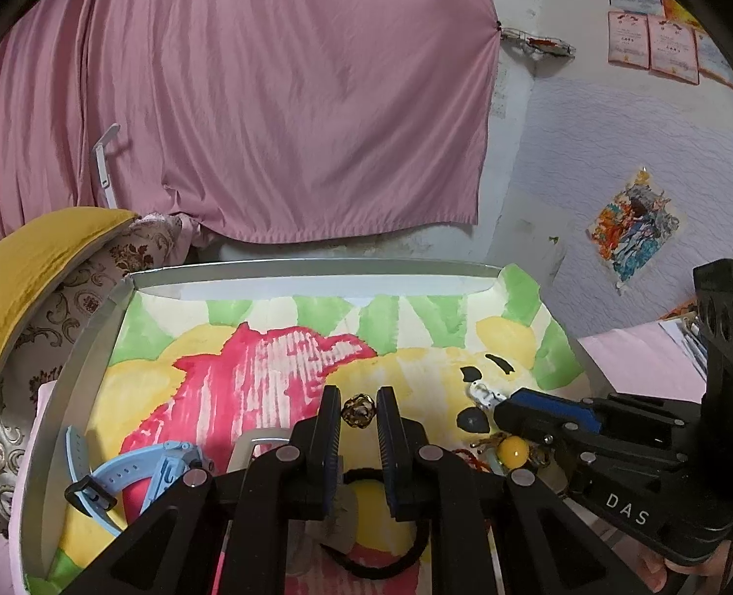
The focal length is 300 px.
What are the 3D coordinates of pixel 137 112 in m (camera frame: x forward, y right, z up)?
(0.731, -0.851, 0.733)

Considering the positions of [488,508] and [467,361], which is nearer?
[488,508]

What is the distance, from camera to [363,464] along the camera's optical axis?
0.444ft

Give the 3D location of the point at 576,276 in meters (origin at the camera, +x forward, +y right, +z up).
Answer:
(0.963, 0.810, 0.095)

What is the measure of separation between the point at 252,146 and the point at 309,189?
0.286 m

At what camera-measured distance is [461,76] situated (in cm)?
92.8

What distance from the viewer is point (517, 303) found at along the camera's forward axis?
0.255m

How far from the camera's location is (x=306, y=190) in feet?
3.689

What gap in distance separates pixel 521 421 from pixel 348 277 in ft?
0.567

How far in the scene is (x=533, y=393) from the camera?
0.488ft

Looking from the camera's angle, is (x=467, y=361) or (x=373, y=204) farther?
(x=373, y=204)

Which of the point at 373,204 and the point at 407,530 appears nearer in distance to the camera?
the point at 407,530

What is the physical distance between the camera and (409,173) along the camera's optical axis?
115.1 cm

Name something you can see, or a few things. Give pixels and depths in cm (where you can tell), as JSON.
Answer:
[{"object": "light blue watch", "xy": [132, 474], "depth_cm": 8.9}, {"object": "small gold knot bead", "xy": [359, 411], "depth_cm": 11.9}, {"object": "grey tray", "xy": [313, 269], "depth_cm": 24.4}, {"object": "painted mat", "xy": [274, 361], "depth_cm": 18.5}, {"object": "yellow cushion", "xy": [24, 282]}]

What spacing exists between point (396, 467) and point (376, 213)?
4.028 ft

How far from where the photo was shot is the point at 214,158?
3.125 feet

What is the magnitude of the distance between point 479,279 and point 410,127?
3.290 ft

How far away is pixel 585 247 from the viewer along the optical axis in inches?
35.65
